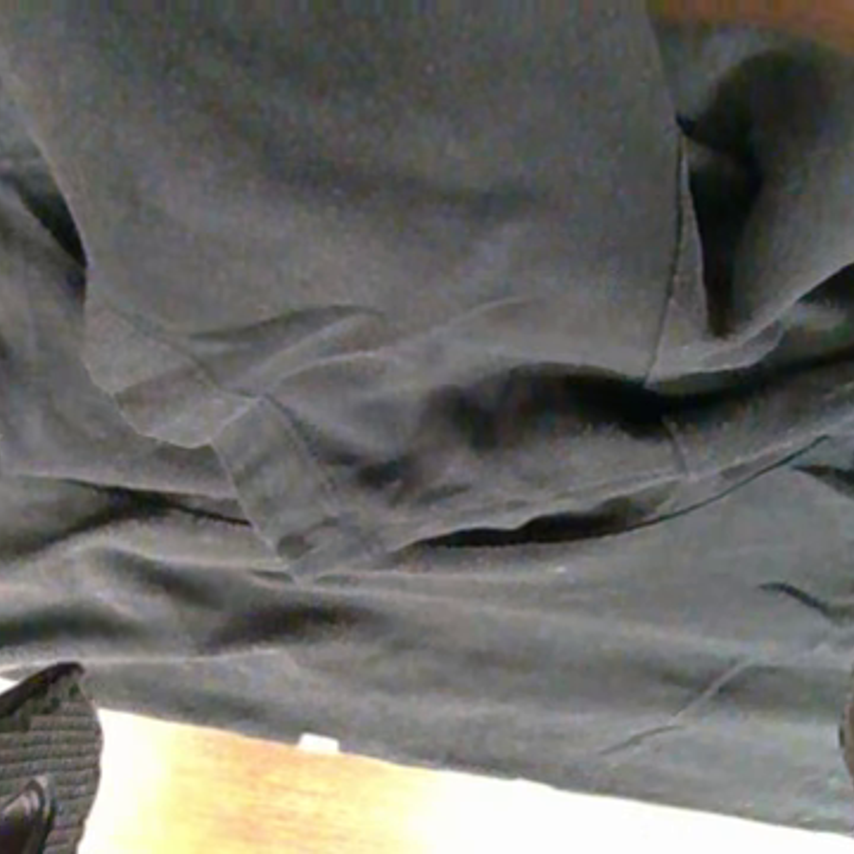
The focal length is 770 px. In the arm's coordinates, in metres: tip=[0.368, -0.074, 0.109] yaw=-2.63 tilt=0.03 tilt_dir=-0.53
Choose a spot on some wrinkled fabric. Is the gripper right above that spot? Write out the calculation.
Wrinkled fabric: at (425, 357)
Spot straight below the gripper: (481, 396)
Gap right in the picture: about -0.012 m
Gap up in the picture: about 0.015 m
Picture right, in the arm's axes = (cos(yaw), sin(yaw)) = (cos(-2.63), sin(-2.63)) = (-0.872, -0.490)
Picture up, in the arm's axes = (-sin(yaw), cos(yaw)) = (0.490, -0.872)
Move = gap right * picture right + gap up * picture up = -0.012 * (-0.872, -0.490) + 0.015 * (0.490, -0.872) = (0.018, -0.007) m
Target = tip + move = (0.368, -0.074) + (0.018, -0.007) = (0.386, -0.081) m
Distance to move = sqrt(0.018^2 + (-0.007)^2) = 0.019 m
Lined up (within 0.02 m)? 0.019 < 0.02, so yes
